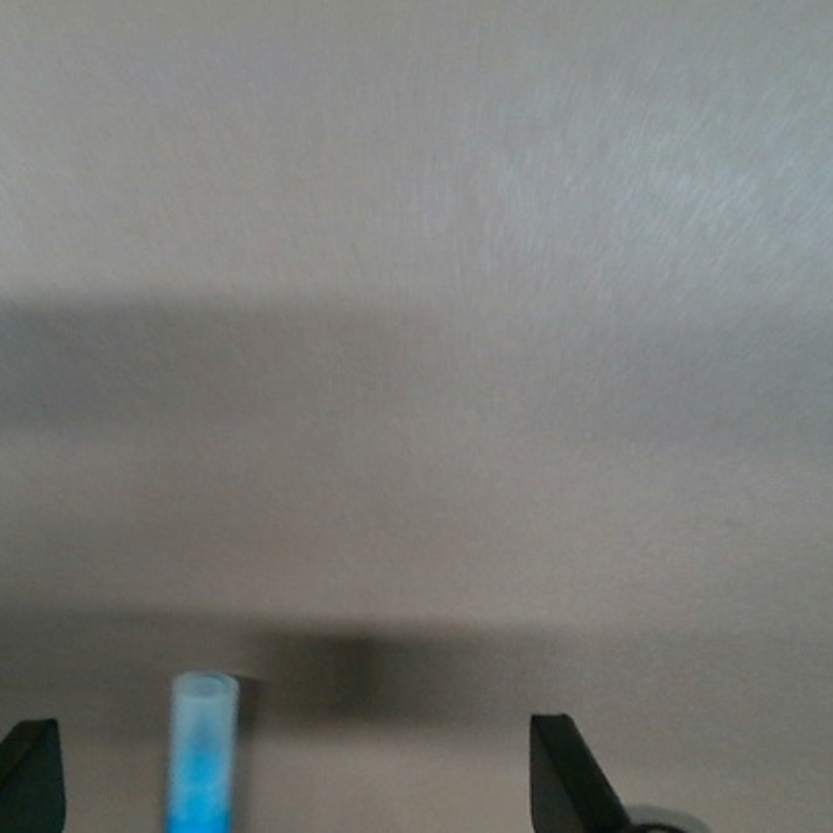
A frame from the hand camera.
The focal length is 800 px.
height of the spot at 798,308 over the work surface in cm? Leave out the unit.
0.0

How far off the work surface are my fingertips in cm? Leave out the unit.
3.3

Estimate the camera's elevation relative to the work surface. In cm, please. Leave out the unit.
18.1

